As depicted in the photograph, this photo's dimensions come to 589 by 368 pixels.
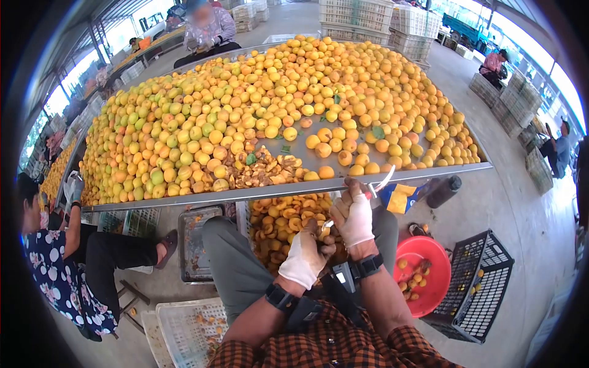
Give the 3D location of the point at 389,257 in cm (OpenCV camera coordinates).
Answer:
(21.8, 18.9, 42.4)

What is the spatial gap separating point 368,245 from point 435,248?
0.683 metres

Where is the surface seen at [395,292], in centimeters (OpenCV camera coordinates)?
(16.1, 19.4, 26.7)

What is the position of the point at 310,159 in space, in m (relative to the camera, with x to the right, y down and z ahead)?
(0.018, -0.077, 0.606)

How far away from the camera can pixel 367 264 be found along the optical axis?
0.995ft

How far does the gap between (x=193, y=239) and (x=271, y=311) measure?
788 mm

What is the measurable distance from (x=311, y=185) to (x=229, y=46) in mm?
1485

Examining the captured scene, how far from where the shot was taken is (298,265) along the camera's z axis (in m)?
0.295

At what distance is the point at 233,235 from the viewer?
456mm

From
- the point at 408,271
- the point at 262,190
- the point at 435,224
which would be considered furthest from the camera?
the point at 435,224

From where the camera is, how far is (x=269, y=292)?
0.911 ft

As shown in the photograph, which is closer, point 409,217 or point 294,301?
point 294,301

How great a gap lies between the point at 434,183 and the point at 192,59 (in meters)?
2.103

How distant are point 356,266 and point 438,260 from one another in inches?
27.90

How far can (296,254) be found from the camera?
0.308 metres

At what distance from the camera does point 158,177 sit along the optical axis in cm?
44.7

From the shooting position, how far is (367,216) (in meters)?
0.340

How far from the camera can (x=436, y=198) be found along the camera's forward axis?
85.6 centimetres

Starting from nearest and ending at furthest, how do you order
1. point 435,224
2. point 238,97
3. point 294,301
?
1. point 294,301
2. point 238,97
3. point 435,224

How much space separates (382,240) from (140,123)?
0.861 metres

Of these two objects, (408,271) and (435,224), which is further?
(435,224)

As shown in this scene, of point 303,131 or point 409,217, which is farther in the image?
point 409,217

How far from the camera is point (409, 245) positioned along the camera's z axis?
0.780 metres
